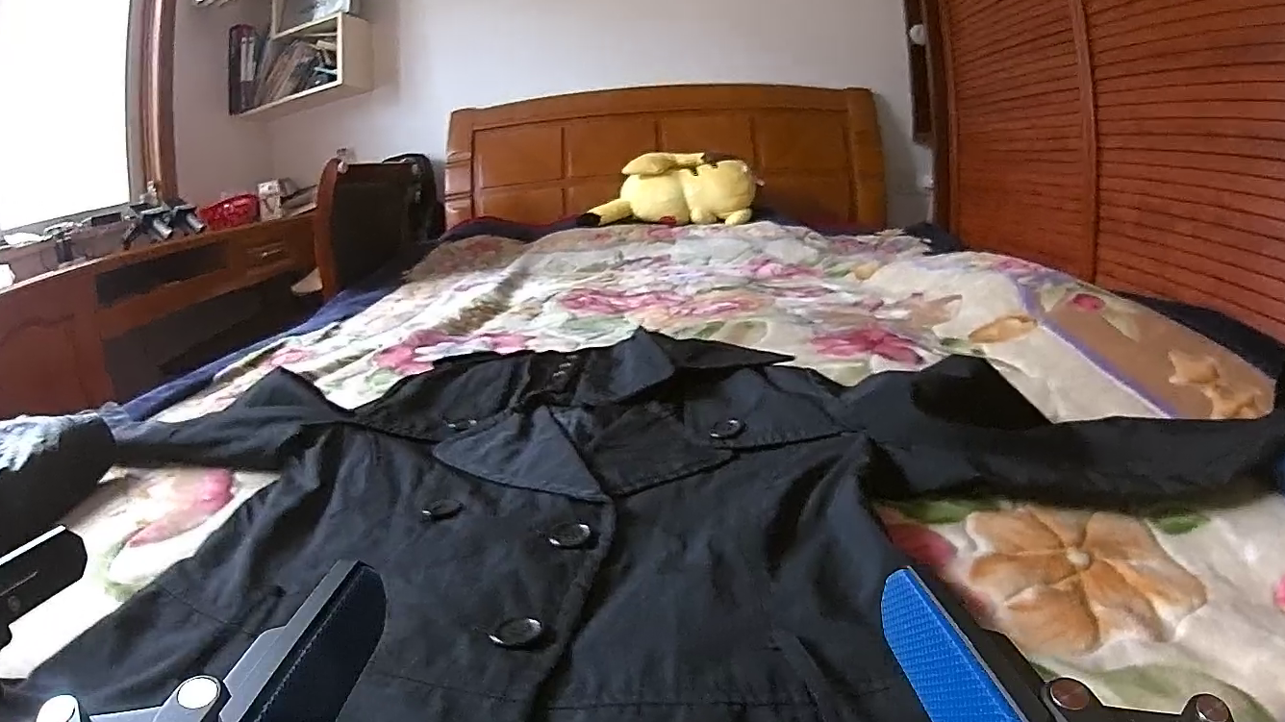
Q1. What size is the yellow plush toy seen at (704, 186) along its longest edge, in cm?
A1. 37.1 cm

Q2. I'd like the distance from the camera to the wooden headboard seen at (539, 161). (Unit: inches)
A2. 70.0 in

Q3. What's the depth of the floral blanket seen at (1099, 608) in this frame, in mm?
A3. 210 mm

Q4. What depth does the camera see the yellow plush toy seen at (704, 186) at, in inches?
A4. 59.5 in

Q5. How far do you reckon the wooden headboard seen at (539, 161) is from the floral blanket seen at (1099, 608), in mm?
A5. 1865 mm

